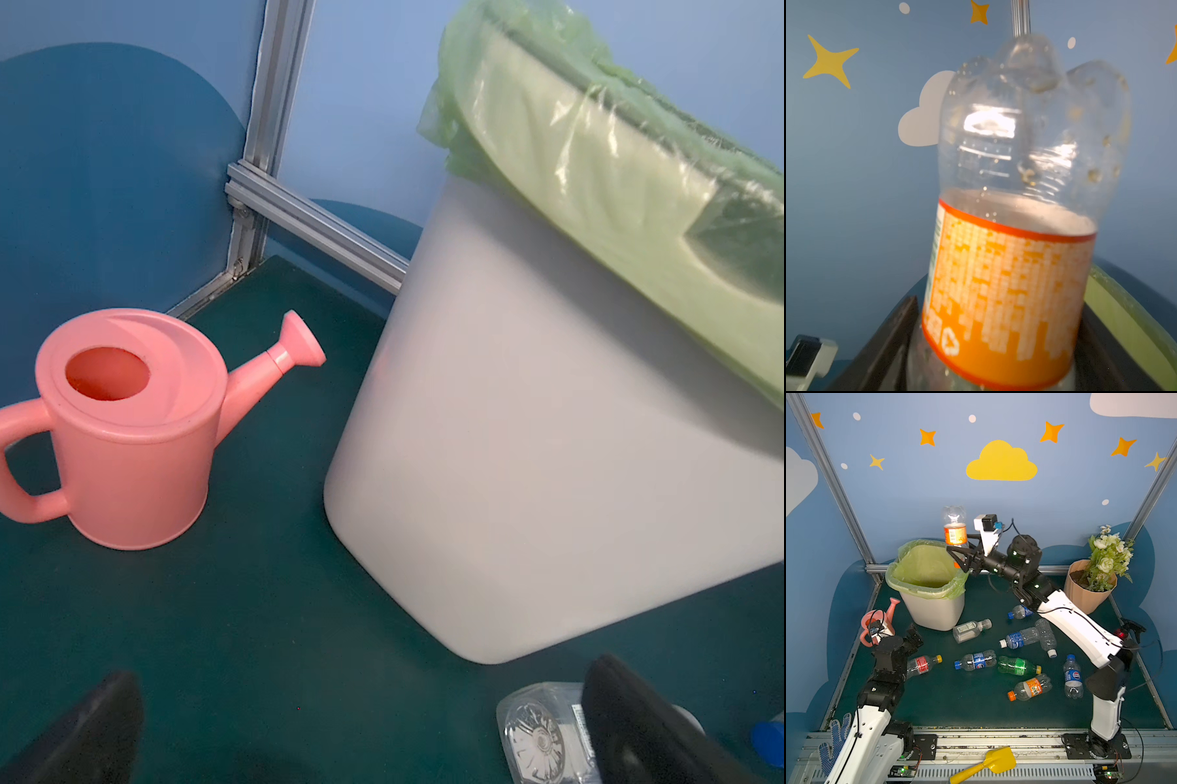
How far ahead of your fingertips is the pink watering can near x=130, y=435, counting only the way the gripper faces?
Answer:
Approximately 13.4 cm.
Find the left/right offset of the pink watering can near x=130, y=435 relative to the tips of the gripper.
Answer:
Best guess: 10.9 cm left.
